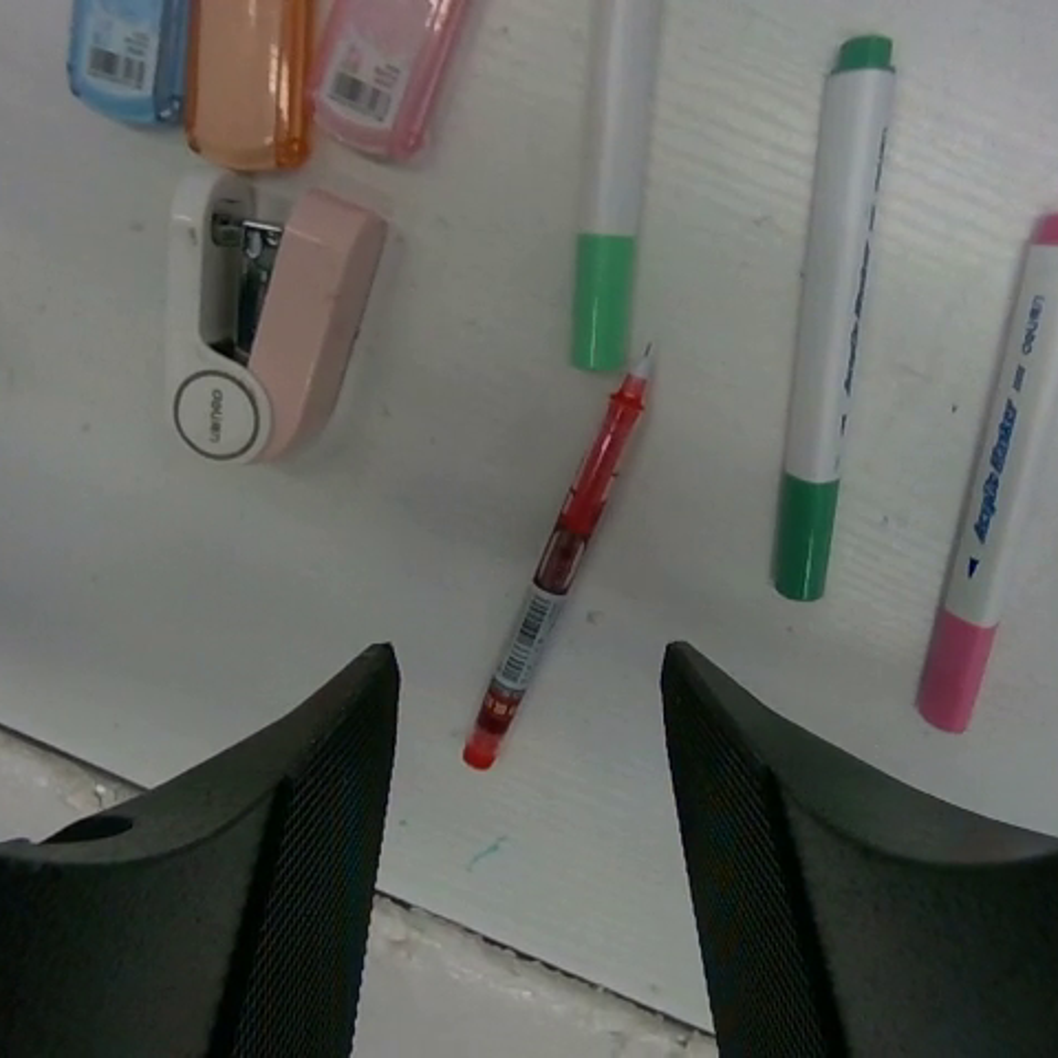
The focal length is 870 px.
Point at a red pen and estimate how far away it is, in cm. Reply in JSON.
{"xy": [583, 508], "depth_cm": 21.2}
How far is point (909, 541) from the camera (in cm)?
21.0
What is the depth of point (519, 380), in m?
0.212
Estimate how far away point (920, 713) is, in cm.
22.3
